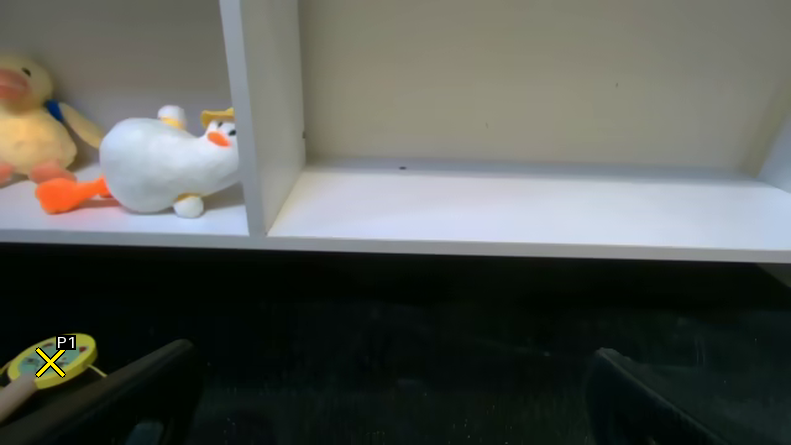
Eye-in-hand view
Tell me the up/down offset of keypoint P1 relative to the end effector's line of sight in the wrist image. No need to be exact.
0.15 m down
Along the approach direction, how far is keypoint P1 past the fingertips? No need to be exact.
0.13 m
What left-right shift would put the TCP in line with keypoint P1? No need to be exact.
0.25 m to the left
